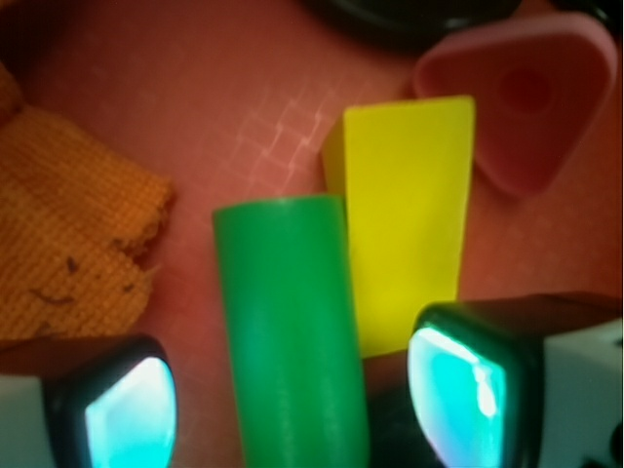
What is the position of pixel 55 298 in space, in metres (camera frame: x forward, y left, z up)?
(0.061, 0.048, -0.012)

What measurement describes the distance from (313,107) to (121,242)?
0.204 feet

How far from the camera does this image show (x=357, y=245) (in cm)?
7.6

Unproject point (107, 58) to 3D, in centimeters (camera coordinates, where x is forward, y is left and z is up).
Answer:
(8.7, 5.4, 5.1)

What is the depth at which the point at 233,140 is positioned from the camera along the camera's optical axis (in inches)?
3.52

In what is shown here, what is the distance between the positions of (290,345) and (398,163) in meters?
0.045

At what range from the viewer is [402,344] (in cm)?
8.5

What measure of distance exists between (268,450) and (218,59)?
0.326ft

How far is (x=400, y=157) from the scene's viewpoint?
0.229 feet

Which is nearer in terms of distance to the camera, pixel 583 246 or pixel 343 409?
pixel 343 409

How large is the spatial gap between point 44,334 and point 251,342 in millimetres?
42

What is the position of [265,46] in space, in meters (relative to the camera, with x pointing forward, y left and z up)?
(0.091, 0.009, 0.056)

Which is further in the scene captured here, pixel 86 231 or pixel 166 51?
pixel 166 51

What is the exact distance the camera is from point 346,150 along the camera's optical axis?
0.068 m

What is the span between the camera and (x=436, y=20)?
0.088 metres

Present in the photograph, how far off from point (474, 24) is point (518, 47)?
28 millimetres

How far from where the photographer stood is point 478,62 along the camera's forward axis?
0.253 feet

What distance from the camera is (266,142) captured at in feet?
0.296

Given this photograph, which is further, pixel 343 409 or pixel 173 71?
pixel 173 71

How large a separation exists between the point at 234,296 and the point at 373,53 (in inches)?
3.18

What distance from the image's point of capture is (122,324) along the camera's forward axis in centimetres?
6.9
